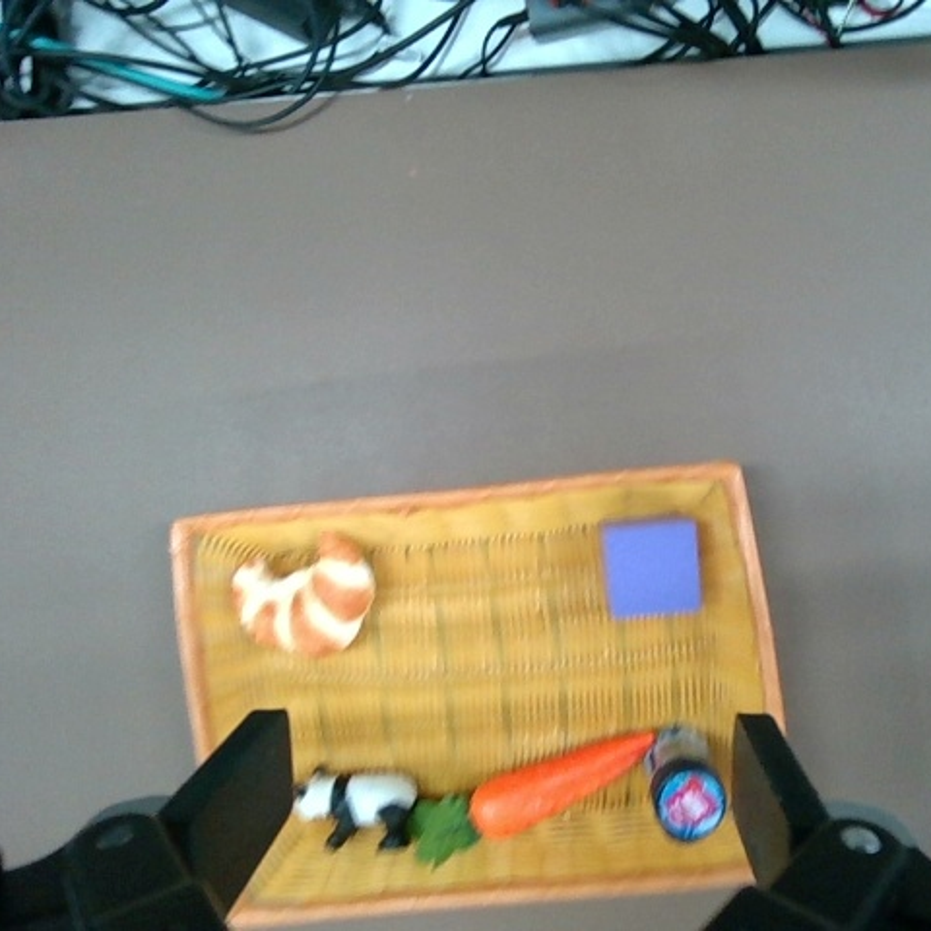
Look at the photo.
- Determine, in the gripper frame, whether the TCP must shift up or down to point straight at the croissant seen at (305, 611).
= down
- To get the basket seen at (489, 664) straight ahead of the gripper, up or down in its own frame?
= down
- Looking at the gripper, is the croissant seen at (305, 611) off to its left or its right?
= left
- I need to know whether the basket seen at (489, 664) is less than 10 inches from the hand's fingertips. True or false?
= False
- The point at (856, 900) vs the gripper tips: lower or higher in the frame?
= Lower
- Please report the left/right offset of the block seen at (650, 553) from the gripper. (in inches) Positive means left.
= -2.8
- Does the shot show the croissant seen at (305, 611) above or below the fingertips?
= Above
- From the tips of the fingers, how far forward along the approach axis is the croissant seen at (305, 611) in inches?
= 14.1
